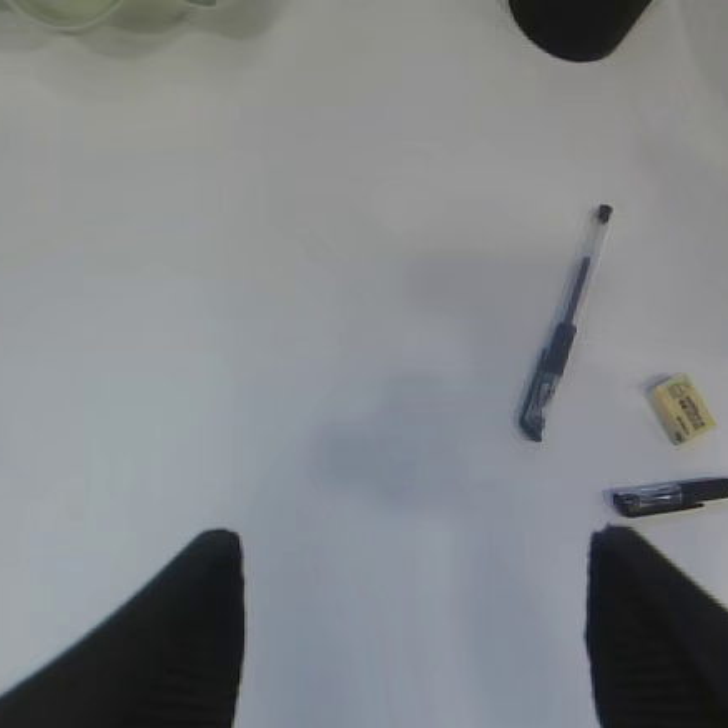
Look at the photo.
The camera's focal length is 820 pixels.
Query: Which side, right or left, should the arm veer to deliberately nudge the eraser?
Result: Right
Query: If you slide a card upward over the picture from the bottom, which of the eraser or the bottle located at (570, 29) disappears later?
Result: The bottle
